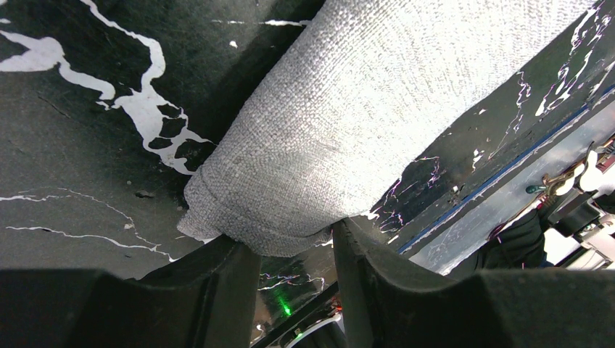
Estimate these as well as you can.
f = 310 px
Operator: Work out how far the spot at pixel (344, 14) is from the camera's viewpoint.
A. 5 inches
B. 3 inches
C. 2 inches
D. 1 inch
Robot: B. 3 inches
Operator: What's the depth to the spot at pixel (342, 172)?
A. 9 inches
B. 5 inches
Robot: B. 5 inches
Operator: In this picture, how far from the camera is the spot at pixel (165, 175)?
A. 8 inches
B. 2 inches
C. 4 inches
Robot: C. 4 inches
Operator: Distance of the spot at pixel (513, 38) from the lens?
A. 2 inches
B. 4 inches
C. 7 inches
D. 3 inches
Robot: B. 4 inches
